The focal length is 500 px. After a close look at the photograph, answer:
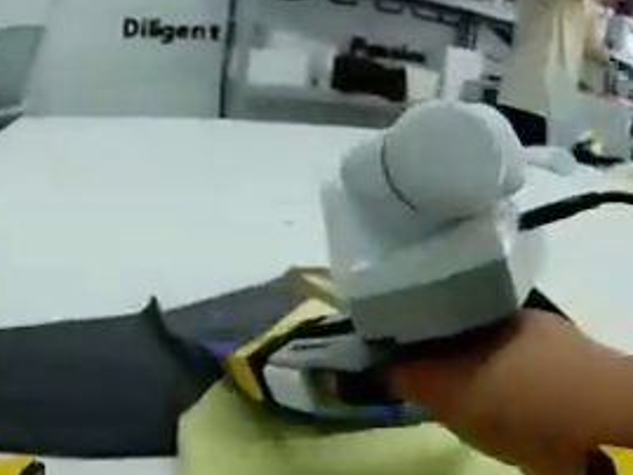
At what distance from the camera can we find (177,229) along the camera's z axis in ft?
1.69

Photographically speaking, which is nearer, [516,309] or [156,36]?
[516,309]

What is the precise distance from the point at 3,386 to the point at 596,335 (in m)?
0.48

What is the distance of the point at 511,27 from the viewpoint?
9.282 ft

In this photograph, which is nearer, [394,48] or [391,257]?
[391,257]

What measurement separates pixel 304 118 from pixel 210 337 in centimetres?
238.8

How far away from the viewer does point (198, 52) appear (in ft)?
8.11

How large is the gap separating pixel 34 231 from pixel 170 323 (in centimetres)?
23.1

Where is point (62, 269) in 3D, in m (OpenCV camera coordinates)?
(-0.225, 0.028, 0.403)

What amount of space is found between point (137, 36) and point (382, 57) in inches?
54.62

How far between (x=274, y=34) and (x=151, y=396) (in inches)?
86.64

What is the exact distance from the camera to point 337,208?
0.18 m

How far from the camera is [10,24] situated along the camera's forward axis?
186.7cm

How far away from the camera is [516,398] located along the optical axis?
0.471 ft

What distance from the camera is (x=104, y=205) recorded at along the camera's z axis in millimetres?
549

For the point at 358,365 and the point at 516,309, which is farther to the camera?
the point at 358,365

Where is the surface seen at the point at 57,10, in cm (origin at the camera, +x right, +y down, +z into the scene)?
(-133.4, -116.9, 213.5)

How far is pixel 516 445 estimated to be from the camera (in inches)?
5.59

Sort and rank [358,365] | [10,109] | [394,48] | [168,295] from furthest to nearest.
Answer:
[394,48], [10,109], [168,295], [358,365]

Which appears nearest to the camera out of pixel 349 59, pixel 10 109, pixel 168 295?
pixel 168 295

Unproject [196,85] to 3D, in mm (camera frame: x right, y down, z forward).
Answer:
(-642, -811, 2537)

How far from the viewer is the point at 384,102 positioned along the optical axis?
2238mm

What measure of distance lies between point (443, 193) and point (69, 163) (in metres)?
0.67
